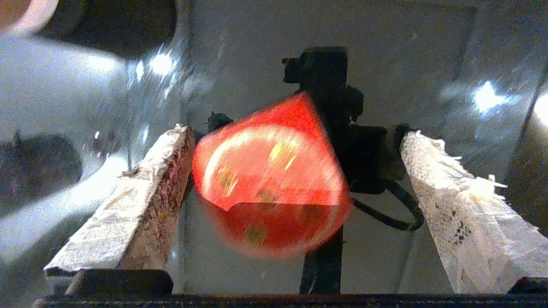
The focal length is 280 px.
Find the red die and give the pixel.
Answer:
(269,183)

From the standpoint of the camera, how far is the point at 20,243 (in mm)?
185
